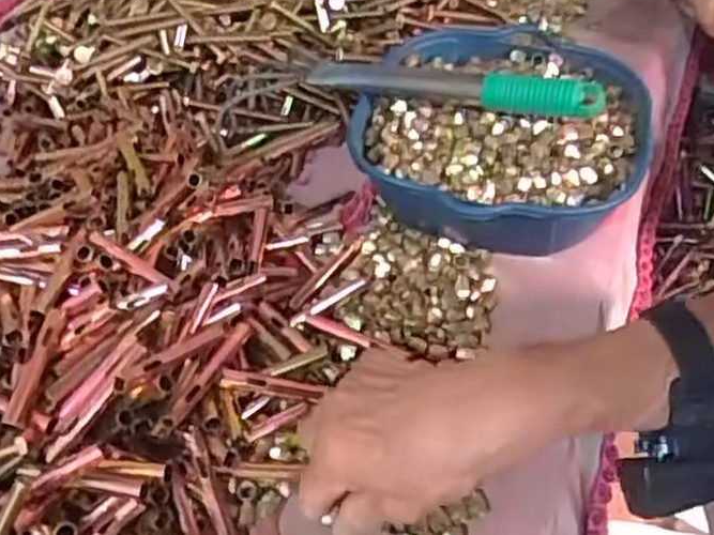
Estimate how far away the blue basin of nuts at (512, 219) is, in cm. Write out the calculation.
Endpoints: (347, 140), (655, 140)
True span: about 26.1 cm
Span in the image = 655 - 347 = 308 px
Focal length: about 780 px
Distance from the camera = focal length * true span / span in the image = 780 * 26.1 / 308 = 66.1 cm
